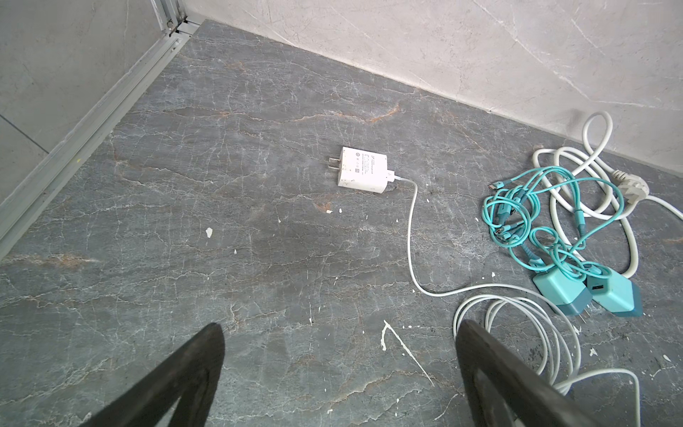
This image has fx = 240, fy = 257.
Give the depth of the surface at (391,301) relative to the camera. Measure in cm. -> 25.6cm
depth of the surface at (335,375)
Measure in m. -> 0.217m
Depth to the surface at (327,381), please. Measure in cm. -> 21.3cm
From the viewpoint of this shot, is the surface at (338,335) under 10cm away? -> nope
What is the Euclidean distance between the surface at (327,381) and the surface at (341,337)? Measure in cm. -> 3.5cm
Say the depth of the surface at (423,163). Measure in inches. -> 13.9in
